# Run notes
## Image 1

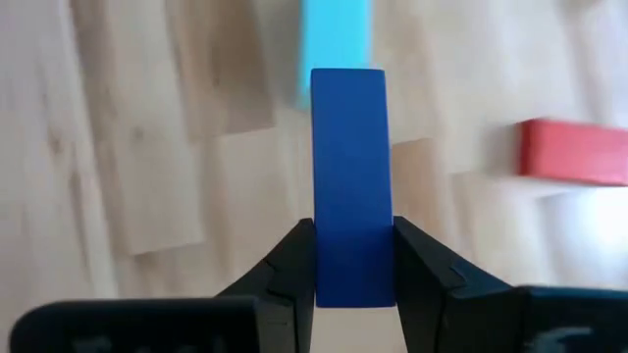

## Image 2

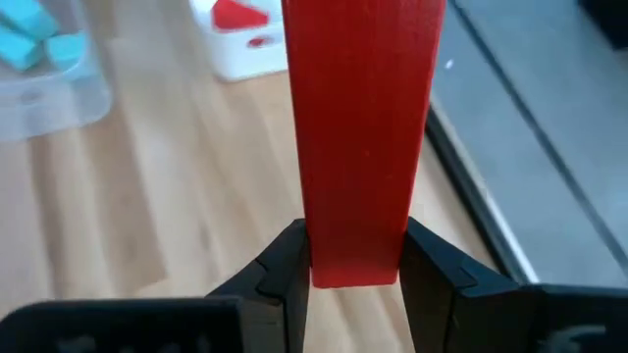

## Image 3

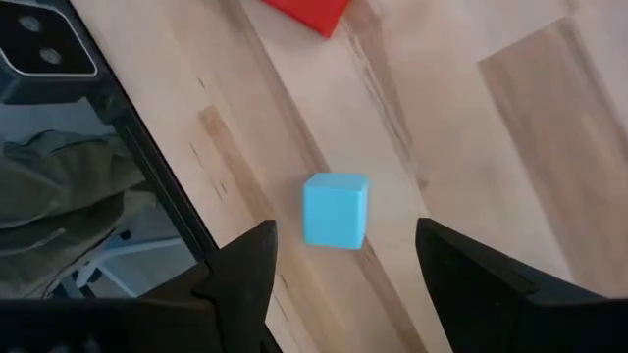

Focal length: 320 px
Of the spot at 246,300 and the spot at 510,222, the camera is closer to the spot at 246,300.
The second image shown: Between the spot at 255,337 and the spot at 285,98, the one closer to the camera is the spot at 255,337.
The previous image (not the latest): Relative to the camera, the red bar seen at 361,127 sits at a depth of 70mm.
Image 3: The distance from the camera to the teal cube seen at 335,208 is 151mm.
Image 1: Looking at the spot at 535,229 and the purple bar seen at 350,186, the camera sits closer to the purple bar seen at 350,186.
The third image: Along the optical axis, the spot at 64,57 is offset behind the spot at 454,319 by 87mm.
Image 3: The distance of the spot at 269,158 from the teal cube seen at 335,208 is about 57mm.
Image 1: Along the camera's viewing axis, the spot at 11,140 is 148mm out.
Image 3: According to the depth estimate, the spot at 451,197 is 167mm from the camera.
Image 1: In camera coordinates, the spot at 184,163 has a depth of 158mm.
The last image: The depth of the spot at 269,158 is 186mm.
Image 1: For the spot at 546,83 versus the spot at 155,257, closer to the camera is the spot at 155,257.
